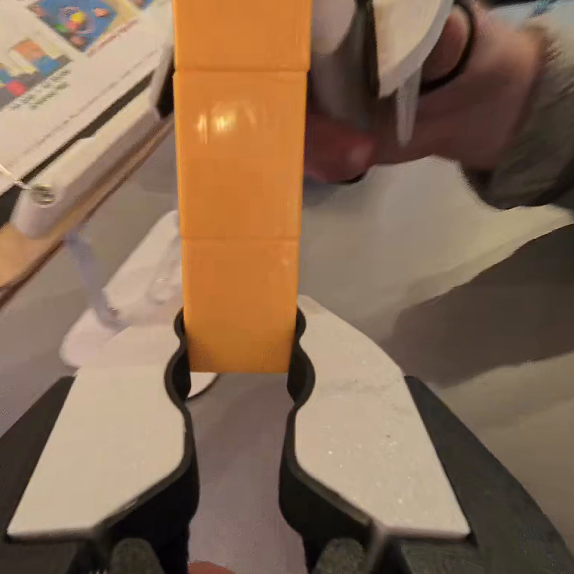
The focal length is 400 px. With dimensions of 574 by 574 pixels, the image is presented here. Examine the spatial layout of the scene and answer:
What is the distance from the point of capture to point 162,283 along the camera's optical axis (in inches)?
15.12

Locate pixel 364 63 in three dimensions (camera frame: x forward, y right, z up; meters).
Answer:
(0.128, 0.021, 0.063)

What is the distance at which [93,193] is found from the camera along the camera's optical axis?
0.735ft

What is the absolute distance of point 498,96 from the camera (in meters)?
0.242

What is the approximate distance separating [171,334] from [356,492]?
0.197ft

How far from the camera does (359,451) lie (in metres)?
0.073

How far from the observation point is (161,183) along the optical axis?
538 mm

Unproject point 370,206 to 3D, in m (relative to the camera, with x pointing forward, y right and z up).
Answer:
(0.427, 0.078, 0.076)

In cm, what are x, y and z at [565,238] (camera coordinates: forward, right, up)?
(35.7, 21.8, 3.5)

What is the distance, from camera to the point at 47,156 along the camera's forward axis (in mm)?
220

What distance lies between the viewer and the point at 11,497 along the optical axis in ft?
0.188

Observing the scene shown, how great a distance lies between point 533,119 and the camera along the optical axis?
0.252 meters

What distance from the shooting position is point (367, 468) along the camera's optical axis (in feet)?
0.229
